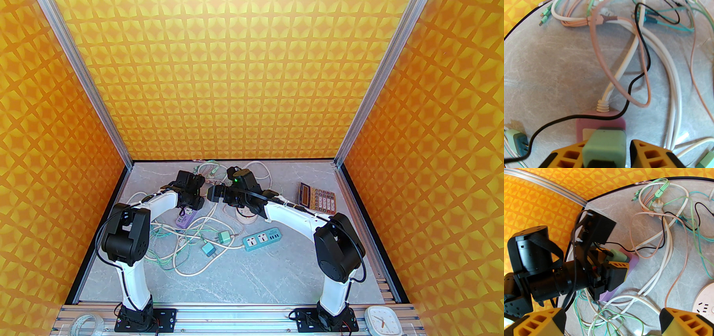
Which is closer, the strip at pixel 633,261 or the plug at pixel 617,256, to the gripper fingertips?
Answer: plug
